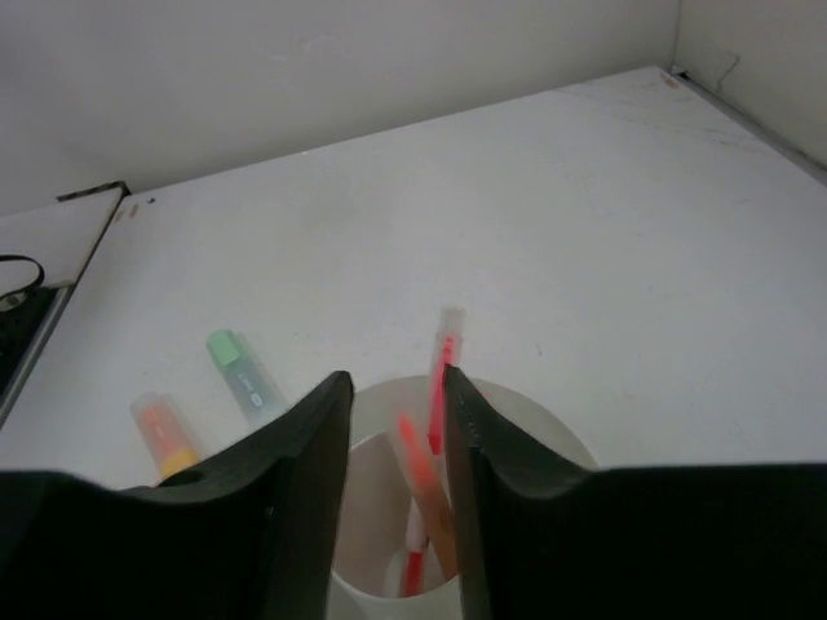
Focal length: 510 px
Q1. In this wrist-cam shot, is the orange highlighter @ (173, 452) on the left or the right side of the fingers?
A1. Left, that's it.

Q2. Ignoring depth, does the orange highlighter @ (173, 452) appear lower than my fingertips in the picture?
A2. Yes.

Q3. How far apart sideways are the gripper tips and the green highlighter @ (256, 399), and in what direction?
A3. 105 millimeters left or so.

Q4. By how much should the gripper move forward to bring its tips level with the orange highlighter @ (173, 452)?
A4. 64 millimeters more.

